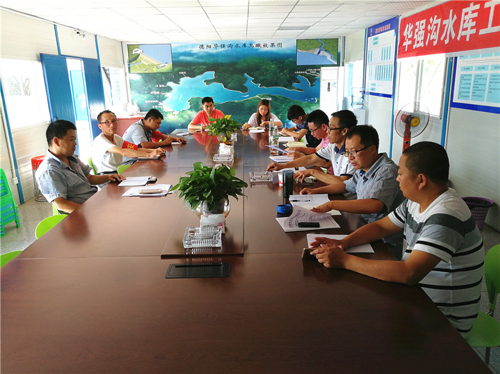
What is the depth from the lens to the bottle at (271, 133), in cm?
470.0
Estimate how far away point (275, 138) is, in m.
4.518
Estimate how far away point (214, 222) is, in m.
1.998
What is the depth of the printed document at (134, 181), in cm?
311.6
